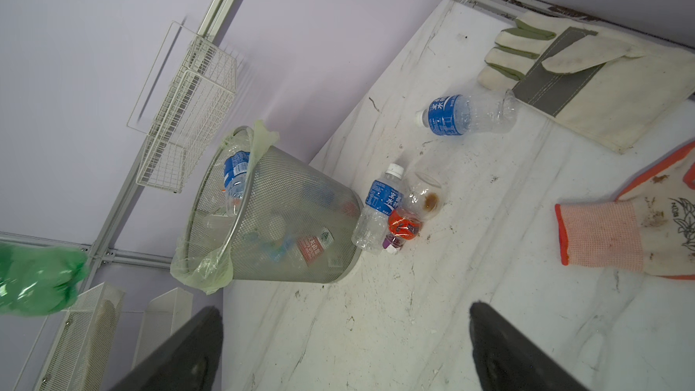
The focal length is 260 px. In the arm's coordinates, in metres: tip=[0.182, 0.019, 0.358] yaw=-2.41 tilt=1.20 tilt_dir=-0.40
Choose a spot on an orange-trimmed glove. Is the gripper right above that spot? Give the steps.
Orange-trimmed glove: pixel (639, 232)
Where the gripper would land: (564, 326)
Error right in the image ≈ 0.096 m
Error up in the image ≈ 0.078 m
Image right, in the arm's axes = (cos(yaw), sin(yaw)) = (cos(-2.41), sin(-2.41)) = (-0.744, -0.668)
Image up, in the arm's axes = (-sin(yaw), cos(yaw)) = (0.668, -0.744)
Move = error right × image right + error up × image up = 0.096 × (-0.744, -0.668) + 0.078 × (0.668, -0.744) = (-0.019, -0.122) m
Goal = tip + move = (0.182, 0.019) + (-0.019, -0.122) = (0.163, -0.103) m
Distance to move = √((-0.019)² + (-0.122)²) = 0.123 m
Lined up (within 0.02 m)? 0.123 ≥ 0.02, so no
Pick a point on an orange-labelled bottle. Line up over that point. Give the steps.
Orange-labelled bottle: pixel (405, 224)
Where the gripper would land: (564, 326)
Error right in the image ≈ -0.161 m
Error up in the image ≈ 0.144 m
Image right, in the arm's axes = (cos(yaw), sin(yaw)) = (cos(-2.41), sin(-2.41)) = (-0.744, -0.668)
Image up, in the arm's axes = (-sin(yaw), cos(yaw)) = (0.668, -0.744)
Move = error right × image right + error up × image up = -0.161 × (-0.744, -0.668) + 0.144 × (0.668, -0.744) = (0.216, 0.000) m
Goal = tip + move = (0.182, 0.019) + (0.216, 0.000) = (0.398, 0.019) m
Distance to move = √(0.216² + 0.000²) = 0.216 m
Lined up before moving (within 0.02 m)? 0.216 ≥ 0.02, so no
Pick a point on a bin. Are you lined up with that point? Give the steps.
Bin: pixel (295, 200)
Where the gripper would land: (564, 326)
Error right in the image ≈ -0.272 m
Error up in the image ≈ 0.177 m
Image right, in the arm's axes = (cos(yaw), sin(yaw)) = (cos(-2.41), sin(-2.41)) = (-0.744, -0.668)
Image up, in the arm's axes = (-sin(yaw), cos(yaw)) = (0.668, -0.744)
Move = error right × image right + error up × image up = -0.272 × (-0.744, -0.668) + 0.177 × (0.668, -0.744) = (0.321, 0.050) m
Goal = tip + move = (0.182, 0.019) + (0.321, 0.050) = (0.503, 0.069) m
Distance to move = √(0.321² + 0.050²) = 0.325 m
Lined up (within 0.02 m)? 0.325 ≥ 0.02, so no
